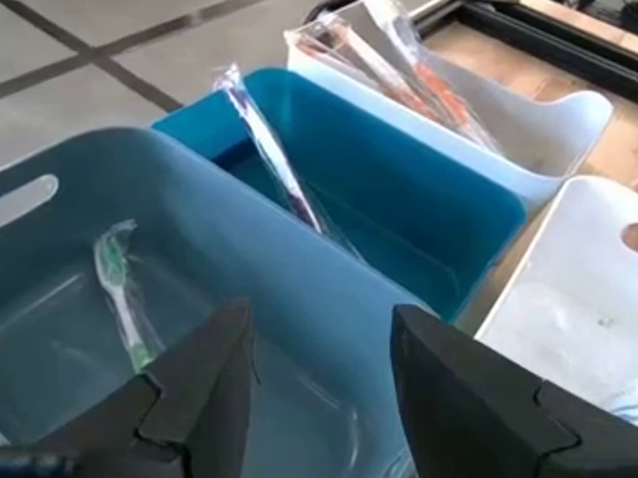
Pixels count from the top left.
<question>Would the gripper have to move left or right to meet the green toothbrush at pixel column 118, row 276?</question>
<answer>Left.</answer>
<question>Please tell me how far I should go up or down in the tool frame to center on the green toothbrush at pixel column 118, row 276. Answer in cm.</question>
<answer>Down: 7 centimetres.</answer>
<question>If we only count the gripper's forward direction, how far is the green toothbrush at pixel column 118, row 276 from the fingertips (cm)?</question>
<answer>18 centimetres.</answer>
